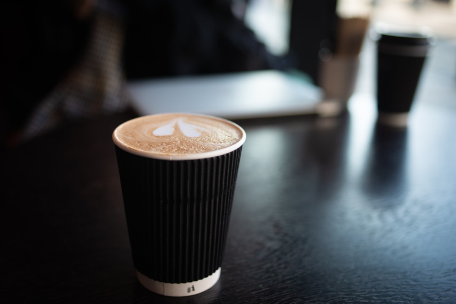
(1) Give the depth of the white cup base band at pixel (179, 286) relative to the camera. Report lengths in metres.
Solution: 0.444
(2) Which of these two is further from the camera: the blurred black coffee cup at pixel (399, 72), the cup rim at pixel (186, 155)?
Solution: blurred black coffee cup
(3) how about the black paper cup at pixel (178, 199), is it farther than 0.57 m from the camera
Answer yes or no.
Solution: No.
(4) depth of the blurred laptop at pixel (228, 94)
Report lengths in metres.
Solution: 0.959
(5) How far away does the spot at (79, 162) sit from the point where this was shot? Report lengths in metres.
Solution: 0.692
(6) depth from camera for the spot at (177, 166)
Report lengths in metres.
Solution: 0.401
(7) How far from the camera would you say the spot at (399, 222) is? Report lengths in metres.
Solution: 0.567
